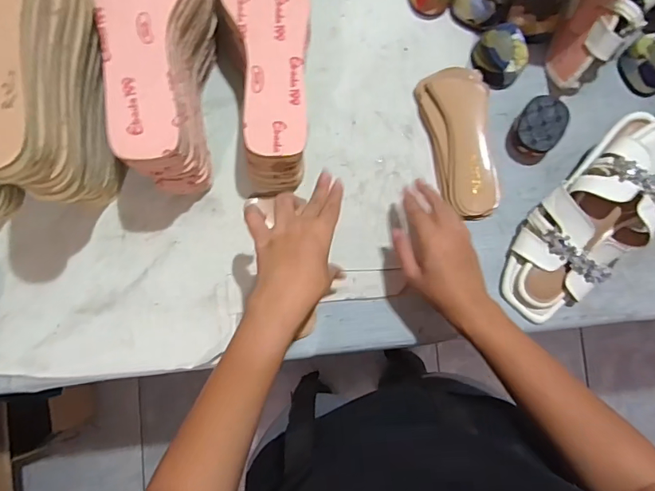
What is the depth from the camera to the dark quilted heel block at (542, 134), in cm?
51.7
